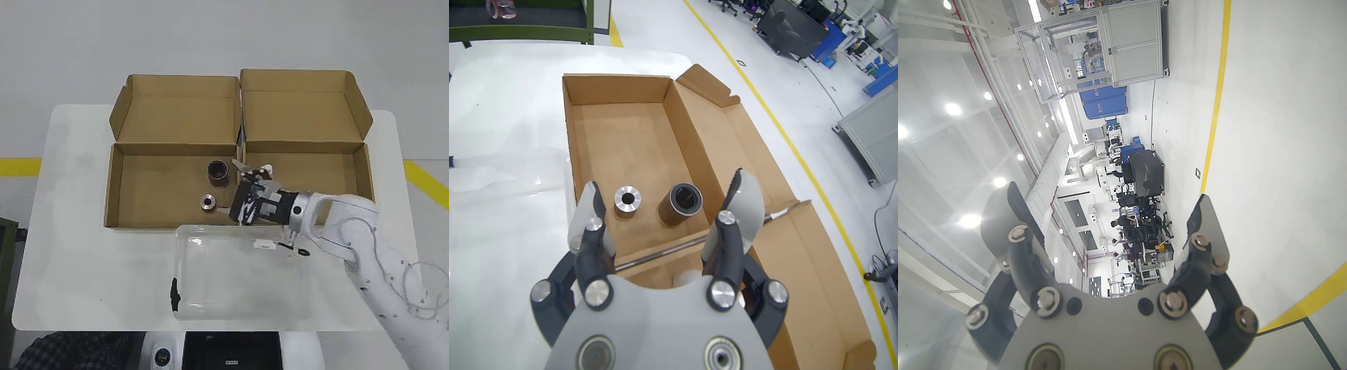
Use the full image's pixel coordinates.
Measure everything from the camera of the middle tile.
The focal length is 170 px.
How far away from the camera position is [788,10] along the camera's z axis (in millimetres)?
2303

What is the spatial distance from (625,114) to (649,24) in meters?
2.157

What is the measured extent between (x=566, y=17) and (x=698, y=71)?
0.900 m

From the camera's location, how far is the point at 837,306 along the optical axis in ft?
1.022

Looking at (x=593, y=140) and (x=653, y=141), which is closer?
(x=593, y=140)

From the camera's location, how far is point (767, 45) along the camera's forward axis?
9.170 feet

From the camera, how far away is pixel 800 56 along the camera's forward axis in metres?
2.894

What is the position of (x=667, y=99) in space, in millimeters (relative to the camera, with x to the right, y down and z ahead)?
(2, -187, 385)

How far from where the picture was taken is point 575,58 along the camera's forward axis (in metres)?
0.404

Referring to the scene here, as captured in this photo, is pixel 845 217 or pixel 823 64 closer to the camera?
pixel 845 217

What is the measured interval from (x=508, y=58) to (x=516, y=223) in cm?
39.0

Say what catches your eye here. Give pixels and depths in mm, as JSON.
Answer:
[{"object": "dark sleeve", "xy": [682, 202], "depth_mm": 258}, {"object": "desk", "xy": [501, 122], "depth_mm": 293}, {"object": "thin metal rod", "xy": [659, 253], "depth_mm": 211}, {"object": "bright silver bush", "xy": [627, 202], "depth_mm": 253}]

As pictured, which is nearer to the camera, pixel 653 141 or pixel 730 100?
pixel 653 141

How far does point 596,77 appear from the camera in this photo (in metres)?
0.306

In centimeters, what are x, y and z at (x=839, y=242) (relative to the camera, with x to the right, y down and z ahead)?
(145.0, 52.3, 126.9)

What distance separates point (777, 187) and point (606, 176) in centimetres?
40.6

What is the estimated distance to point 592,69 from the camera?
1.319 ft

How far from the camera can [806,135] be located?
181.8cm
